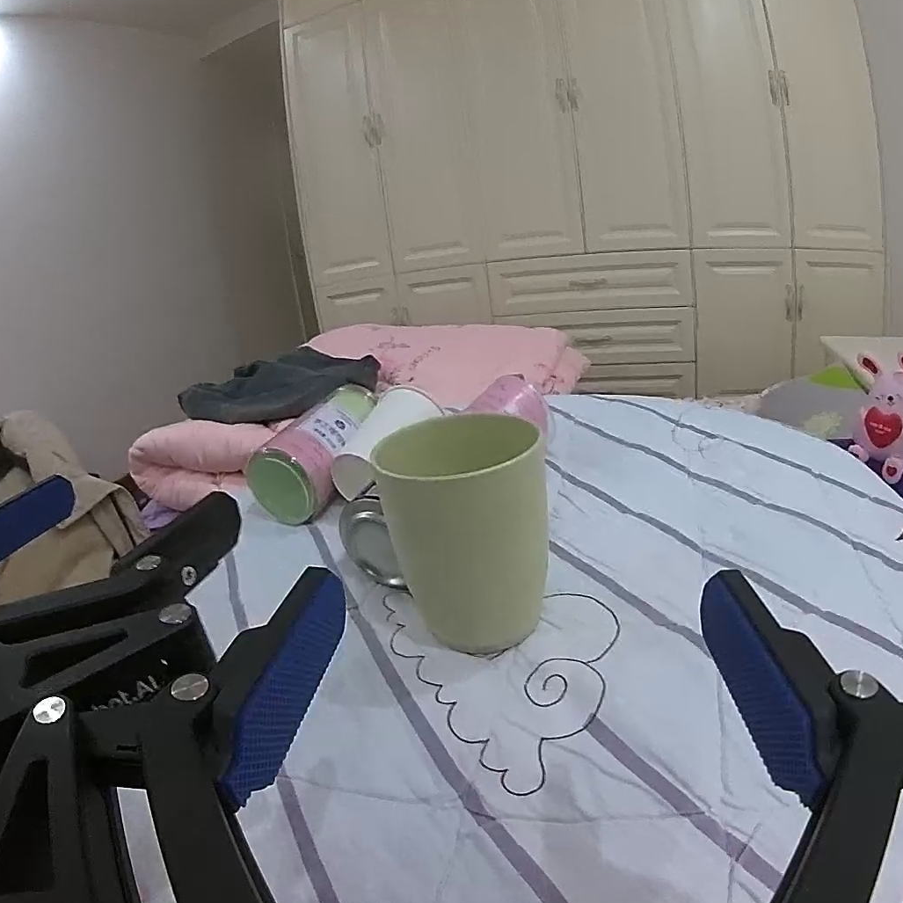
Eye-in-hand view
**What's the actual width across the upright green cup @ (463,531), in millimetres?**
Something like 71 millimetres.

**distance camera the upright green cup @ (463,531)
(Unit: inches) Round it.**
Approximately 9 inches.

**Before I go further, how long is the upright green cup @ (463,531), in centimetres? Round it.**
Probably 12 centimetres.

